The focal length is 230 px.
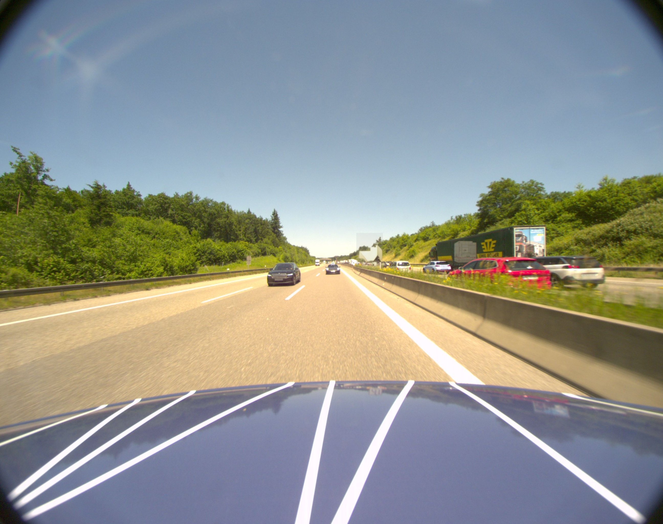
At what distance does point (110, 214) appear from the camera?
51392 millimetres

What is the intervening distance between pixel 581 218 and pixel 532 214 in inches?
191

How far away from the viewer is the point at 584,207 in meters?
28.8

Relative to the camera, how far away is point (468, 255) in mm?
24711

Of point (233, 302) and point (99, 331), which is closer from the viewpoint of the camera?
point (99, 331)

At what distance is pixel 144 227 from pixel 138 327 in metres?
63.4

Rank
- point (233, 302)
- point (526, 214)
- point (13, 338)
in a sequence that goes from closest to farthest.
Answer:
point (13, 338)
point (233, 302)
point (526, 214)

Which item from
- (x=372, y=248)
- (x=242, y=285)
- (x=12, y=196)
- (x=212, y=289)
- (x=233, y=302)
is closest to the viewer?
(x=233, y=302)

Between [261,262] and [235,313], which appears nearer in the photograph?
[235,313]

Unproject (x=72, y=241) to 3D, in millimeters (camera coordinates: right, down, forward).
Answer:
(-19288, -1697, 17219)

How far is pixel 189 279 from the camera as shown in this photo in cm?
2276

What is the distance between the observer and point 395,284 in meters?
11.0

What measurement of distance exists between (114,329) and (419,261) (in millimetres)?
66733

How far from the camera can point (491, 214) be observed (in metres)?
52.4

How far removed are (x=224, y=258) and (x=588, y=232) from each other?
58.2 meters

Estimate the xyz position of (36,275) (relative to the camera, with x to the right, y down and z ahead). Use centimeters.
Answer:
(-1714, 65, 1348)

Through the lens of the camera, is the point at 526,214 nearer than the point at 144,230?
Yes

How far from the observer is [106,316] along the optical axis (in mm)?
8051

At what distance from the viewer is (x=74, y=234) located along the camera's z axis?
1686 centimetres

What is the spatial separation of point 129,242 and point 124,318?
64.1 ft

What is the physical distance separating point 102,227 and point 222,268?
28.0m

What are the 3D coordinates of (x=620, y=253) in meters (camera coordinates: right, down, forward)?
(25.30, -0.93, 20.46)

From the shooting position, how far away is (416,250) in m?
78.7
